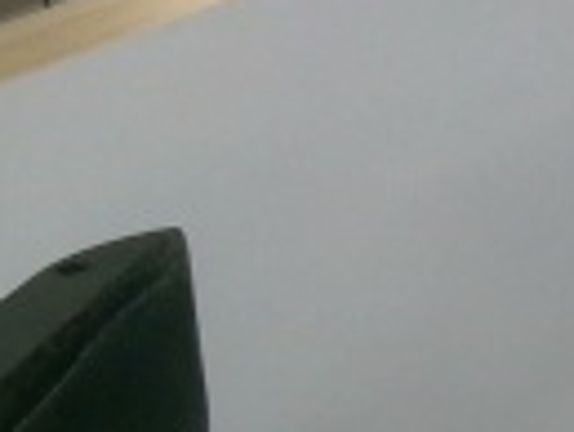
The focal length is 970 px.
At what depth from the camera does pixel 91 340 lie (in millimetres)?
82

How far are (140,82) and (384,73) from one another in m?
0.09

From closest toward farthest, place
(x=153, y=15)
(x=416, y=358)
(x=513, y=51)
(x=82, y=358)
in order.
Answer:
(x=82, y=358) < (x=416, y=358) < (x=513, y=51) < (x=153, y=15)

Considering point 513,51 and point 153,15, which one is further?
point 153,15

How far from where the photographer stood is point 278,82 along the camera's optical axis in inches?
12.89

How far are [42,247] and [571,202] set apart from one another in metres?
0.15

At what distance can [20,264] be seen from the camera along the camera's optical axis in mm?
289

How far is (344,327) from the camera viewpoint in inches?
9.27

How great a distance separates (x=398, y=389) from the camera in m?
0.22

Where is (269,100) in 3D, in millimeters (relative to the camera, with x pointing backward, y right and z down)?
(-321, -4, -37)

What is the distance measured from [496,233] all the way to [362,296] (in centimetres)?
3.7

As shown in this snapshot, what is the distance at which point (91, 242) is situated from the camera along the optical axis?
288mm

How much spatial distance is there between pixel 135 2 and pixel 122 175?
167 millimetres

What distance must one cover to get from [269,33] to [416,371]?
0.17m

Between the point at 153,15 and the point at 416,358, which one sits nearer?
the point at 416,358

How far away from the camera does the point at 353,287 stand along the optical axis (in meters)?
0.24

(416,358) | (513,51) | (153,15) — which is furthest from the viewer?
(153,15)

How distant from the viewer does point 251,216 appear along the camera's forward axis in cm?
27.7

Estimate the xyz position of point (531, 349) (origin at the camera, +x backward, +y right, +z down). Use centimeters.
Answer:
(-21.2, 5.5, 3.0)

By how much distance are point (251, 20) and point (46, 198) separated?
10.1cm

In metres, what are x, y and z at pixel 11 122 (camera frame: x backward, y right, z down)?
(-0.349, -0.086, -0.031)

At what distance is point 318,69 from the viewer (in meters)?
0.33

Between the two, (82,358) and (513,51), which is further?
(513,51)
